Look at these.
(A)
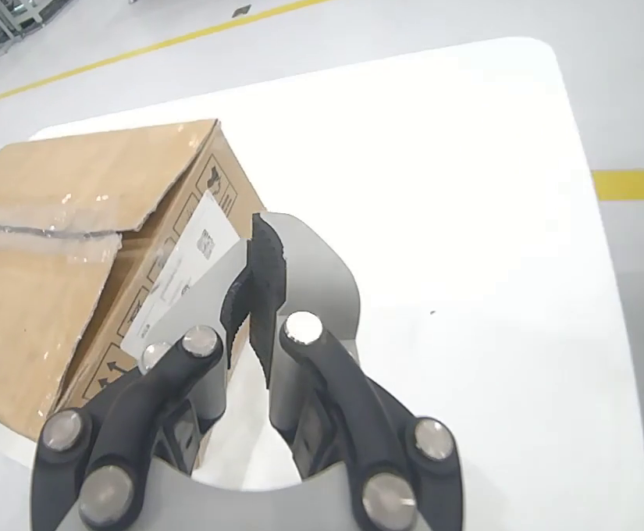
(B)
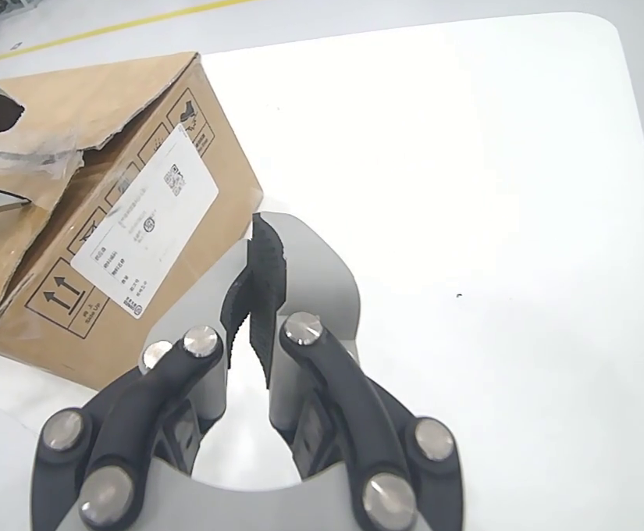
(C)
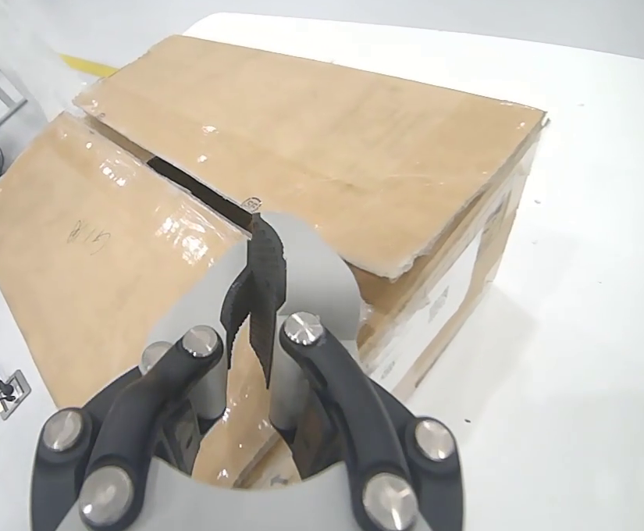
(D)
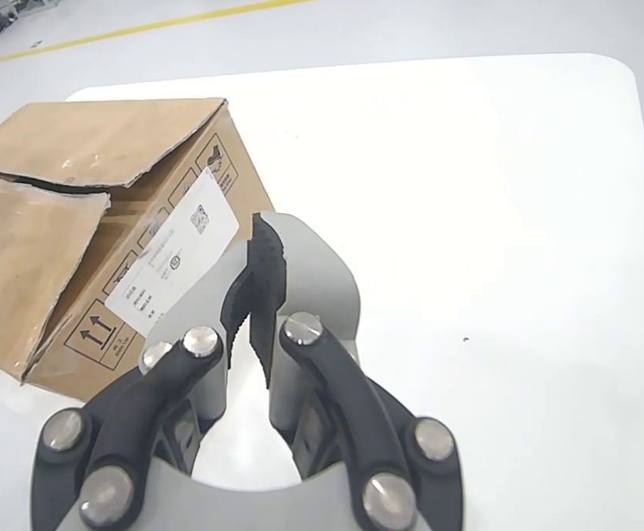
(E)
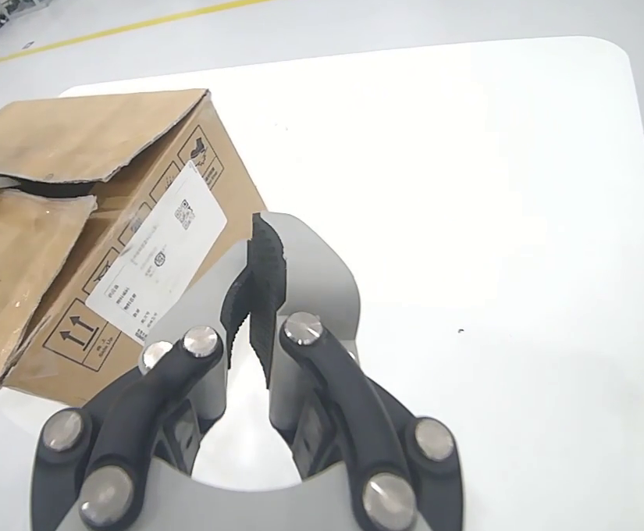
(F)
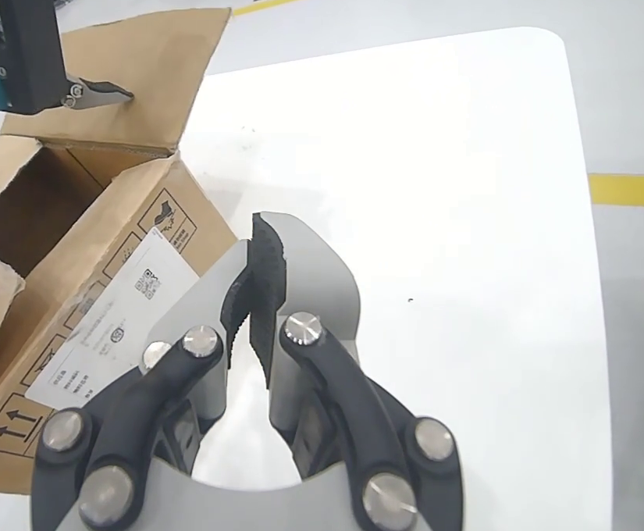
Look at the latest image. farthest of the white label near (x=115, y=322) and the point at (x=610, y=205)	The point at (x=610, y=205).
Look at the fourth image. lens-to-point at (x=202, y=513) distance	58 millimeters.
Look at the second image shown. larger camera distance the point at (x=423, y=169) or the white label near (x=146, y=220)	The point at (x=423, y=169).
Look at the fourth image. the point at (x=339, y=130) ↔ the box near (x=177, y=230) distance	290 millimeters.
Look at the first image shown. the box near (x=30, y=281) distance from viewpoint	232 millimeters.
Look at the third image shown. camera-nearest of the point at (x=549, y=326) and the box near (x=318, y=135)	The box near (x=318, y=135).
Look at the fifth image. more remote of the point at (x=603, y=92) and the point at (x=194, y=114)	The point at (x=603, y=92).
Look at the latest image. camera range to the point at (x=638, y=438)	754 millimeters.
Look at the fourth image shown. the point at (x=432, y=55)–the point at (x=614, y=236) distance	1465 millimeters.
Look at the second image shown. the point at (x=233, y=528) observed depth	58 millimeters.
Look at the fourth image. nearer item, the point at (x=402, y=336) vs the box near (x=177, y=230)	The box near (x=177, y=230).
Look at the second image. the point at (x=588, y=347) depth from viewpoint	265 millimeters.
